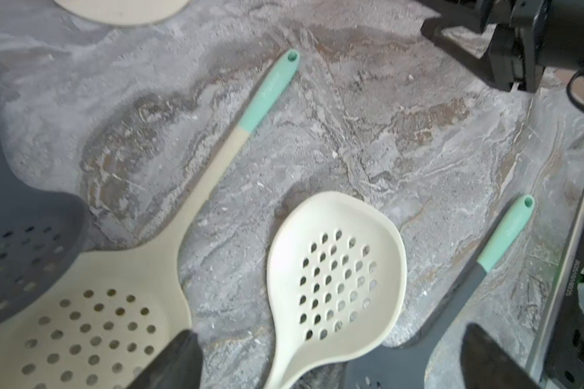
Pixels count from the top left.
What's the along-axis gap between the gripper tips and the cream skimmer at (335,275)? -> 12.7 centimeters.
Quick one: lateral offset from the jaws to the cream skimmer at (335,275)? -> 0.3 centimeters right.
